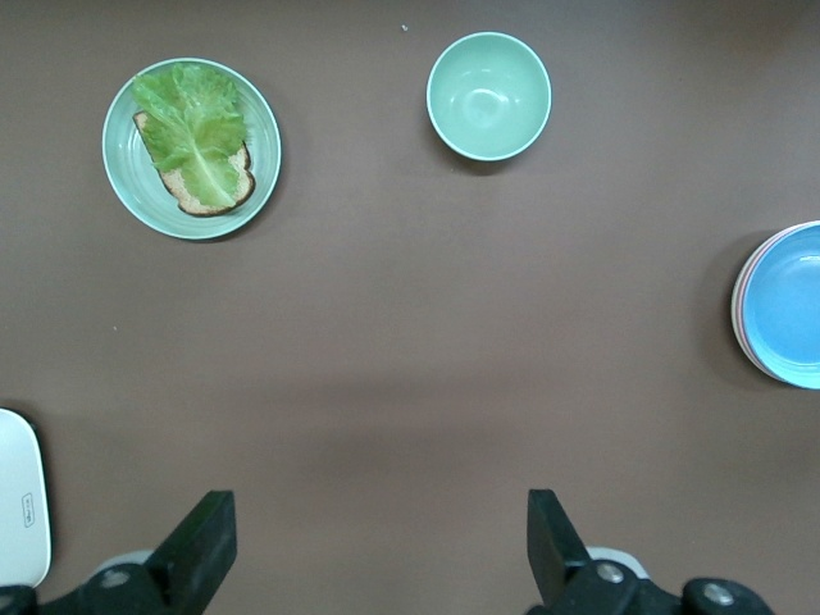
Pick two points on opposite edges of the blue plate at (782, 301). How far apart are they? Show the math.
Physical size: about 16.8 cm
Edges: (781, 237), (781, 379)
Apparent size = 379 - 237 = 142 px
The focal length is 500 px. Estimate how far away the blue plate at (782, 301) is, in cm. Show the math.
Depth = focal length * physical size / apparent size = 500 * 16.8 / 142 = 59.2 cm
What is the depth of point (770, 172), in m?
0.596
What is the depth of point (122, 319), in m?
0.597
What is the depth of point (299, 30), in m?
0.571
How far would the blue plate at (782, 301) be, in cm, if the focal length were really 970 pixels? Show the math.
Depth = focal length * physical size / apparent size = 970 * 16.8 / 142 = 114.8 cm
